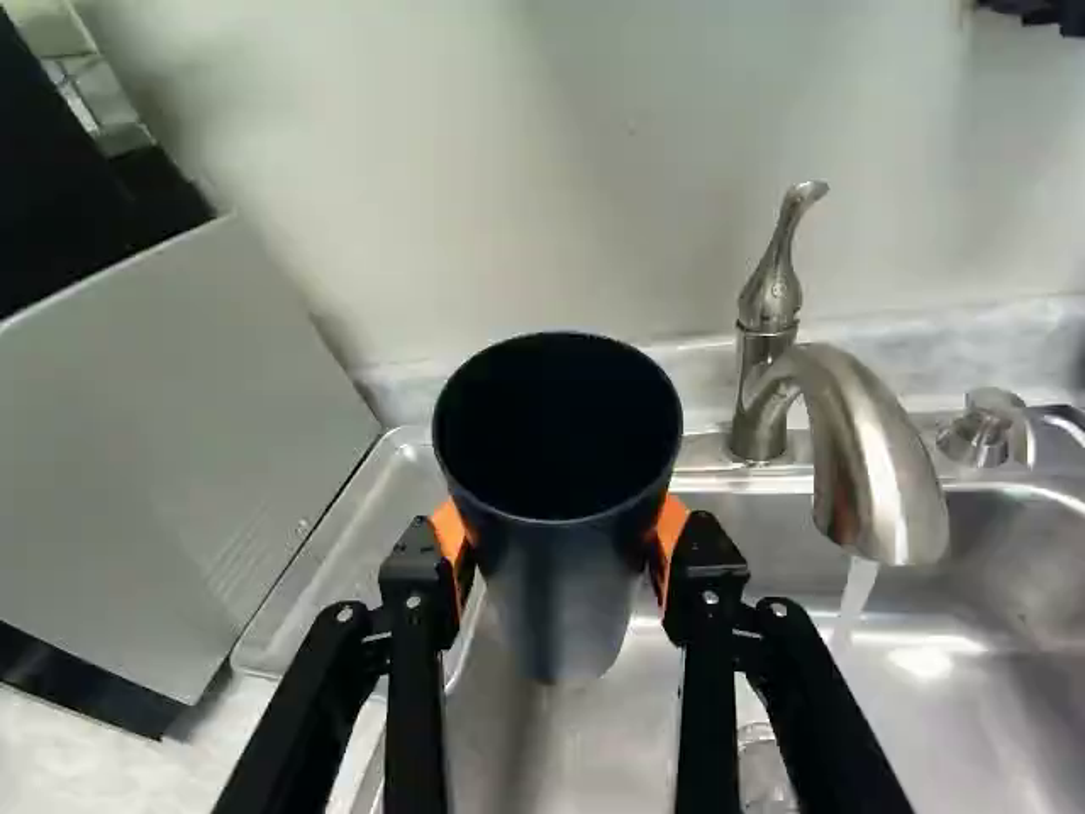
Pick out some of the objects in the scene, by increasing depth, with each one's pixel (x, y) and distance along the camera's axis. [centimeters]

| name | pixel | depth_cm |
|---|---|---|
| metal faucet | [879, 496] | 17.0 |
| silver appliance | [177, 423] | 33.1 |
| stainless steel sink | [967, 670] | 40.6 |

